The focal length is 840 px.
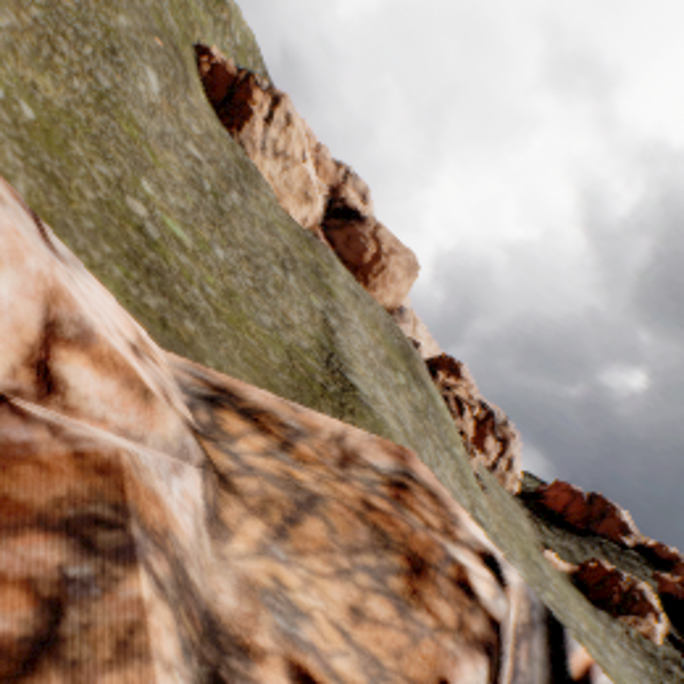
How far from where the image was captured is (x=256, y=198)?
5533cm

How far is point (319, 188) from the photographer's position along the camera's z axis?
229 feet

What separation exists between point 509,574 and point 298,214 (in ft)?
188

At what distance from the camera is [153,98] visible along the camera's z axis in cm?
4840

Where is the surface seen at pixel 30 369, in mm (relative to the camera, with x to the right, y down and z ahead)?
(-1861, 164, 4793)

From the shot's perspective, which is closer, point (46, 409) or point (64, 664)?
point (64, 664)

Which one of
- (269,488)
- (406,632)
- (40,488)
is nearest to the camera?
(40,488)

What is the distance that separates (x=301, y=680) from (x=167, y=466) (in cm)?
145

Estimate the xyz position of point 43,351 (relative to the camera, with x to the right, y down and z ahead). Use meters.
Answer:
(-1.81, 0.06, 4.89)

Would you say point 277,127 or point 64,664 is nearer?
point 64,664

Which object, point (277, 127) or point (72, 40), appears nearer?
point (72, 40)

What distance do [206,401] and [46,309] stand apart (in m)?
2.32

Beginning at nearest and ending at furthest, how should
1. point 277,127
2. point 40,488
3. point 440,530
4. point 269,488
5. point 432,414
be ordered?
1. point 40,488
2. point 269,488
3. point 440,530
4. point 432,414
5. point 277,127

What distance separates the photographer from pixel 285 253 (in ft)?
166

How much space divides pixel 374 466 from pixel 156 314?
21480mm

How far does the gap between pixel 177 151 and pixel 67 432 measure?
149 ft

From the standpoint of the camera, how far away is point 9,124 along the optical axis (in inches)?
1165

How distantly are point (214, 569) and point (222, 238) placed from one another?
38.8 metres

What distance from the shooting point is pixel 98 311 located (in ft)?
18.7

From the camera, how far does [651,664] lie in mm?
52536

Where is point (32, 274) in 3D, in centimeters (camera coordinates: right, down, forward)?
(-187, -40, 490)

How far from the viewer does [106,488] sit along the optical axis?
405 centimetres

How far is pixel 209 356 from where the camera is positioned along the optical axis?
94.1 feet
